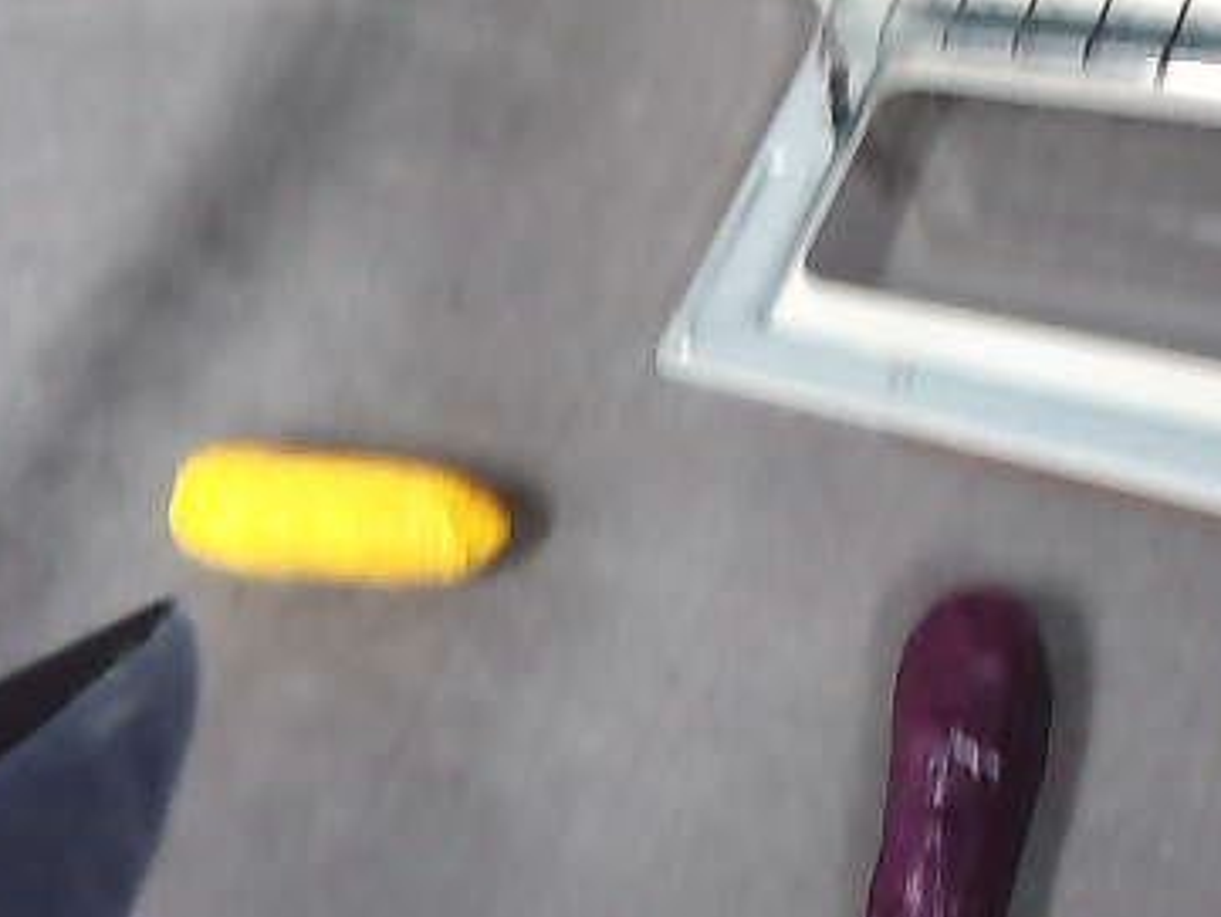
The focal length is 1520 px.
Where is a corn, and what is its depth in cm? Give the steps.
Location: (336, 516)
Edge pixels: (335, 583), (347, 452)
Size in pixels = sqrt((347 - 335)^2 + (583 - 452)^2) = 132 px
Real size ≈ 4.5 cm
Distance = focal length * real size / size in pixels = 1520 * 4.5 / 132 = 51.8 cm
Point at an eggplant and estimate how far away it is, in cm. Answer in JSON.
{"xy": [952, 837], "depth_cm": 39.7}
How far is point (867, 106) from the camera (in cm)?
52.4
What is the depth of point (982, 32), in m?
0.520
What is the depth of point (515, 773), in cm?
48.9
